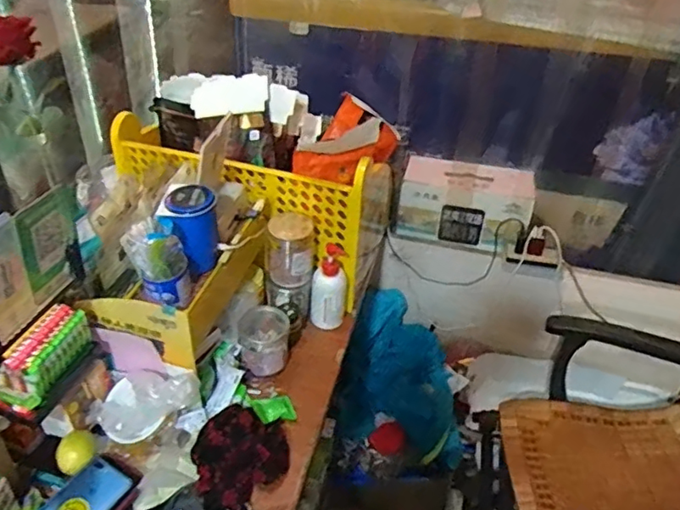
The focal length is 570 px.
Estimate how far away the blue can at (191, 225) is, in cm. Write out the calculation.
Endpoints: (175, 188), (212, 269)
Physical span ≈ 13.0 cm
Apparent span = √((212 - 175)² + (269 - 188)²) = 89 px
Depth = focal length × physical span / apparent span = 570 × 13.0 / 89 = 83.3 cm
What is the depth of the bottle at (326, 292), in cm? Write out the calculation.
Endpoints: (332, 242), (326, 331)
Physical span ≈ 16.0 cm
Apparent span = √((332 - 326)² + (331 - 242)²) = 89 px
Depth = focal length × physical span / apparent span = 570 × 16.0 / 89 = 102.5 cm
